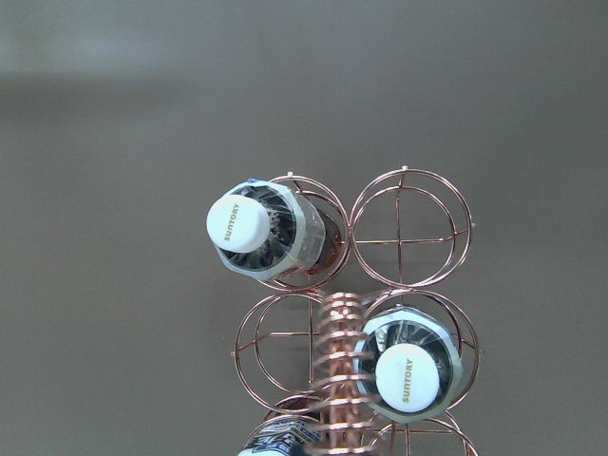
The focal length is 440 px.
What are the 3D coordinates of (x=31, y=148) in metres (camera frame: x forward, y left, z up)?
(0.467, 0.289, 0.087)

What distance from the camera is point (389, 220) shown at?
1.502 feet

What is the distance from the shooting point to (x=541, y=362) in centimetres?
44.9

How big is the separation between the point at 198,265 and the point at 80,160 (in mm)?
168

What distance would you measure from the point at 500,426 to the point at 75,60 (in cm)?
58.4

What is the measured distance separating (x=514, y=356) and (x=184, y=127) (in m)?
0.414

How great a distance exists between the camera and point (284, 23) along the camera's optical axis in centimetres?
46.6

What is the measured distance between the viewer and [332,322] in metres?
0.305

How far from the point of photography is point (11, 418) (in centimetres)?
45.9

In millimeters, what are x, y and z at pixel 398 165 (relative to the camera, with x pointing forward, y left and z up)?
(459, -98, 67)

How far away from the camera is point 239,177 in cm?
46.2

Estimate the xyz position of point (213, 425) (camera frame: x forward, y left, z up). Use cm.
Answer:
(45.5, 9.4, -20.0)

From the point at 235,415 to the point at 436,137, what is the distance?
35.5 cm

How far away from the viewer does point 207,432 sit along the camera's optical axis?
1.491 feet

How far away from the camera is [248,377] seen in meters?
0.456

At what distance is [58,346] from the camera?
46.1cm

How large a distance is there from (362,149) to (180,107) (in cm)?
19.7

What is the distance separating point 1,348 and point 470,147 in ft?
1.749
